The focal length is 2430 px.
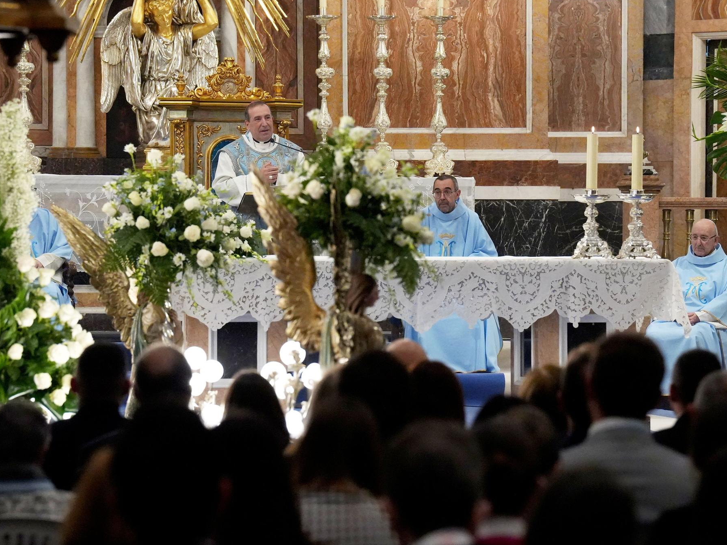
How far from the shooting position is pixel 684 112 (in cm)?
2367

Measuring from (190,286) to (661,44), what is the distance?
43.0 feet

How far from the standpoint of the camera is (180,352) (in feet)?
27.0

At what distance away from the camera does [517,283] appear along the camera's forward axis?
14776 mm

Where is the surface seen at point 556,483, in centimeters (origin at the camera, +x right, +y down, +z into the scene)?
(34, 37, 432)

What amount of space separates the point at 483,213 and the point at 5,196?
1296cm

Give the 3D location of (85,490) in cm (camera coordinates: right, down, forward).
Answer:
(-56, 44, 486)

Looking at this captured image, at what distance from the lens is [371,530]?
5.64m

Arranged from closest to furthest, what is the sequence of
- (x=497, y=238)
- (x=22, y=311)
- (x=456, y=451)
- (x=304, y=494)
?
(x=456, y=451) < (x=304, y=494) < (x=22, y=311) < (x=497, y=238)

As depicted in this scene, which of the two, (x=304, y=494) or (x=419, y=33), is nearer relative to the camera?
(x=304, y=494)

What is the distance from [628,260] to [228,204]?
3.08 metres

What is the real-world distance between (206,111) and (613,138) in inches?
234

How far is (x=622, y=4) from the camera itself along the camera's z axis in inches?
923

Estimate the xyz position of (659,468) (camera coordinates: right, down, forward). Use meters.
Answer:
(0.76, 0.50, 6.23)

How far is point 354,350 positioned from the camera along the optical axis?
1009 centimetres

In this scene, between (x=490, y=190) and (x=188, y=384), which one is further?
(x=490, y=190)

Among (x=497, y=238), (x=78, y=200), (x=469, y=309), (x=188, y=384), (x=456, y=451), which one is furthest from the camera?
(x=497, y=238)

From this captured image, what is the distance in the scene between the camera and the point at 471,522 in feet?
15.6

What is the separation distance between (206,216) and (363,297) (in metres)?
2.10

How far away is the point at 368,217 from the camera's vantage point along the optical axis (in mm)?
10125

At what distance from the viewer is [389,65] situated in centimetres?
2319

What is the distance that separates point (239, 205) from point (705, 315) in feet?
12.5

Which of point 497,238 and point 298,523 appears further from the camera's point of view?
point 497,238
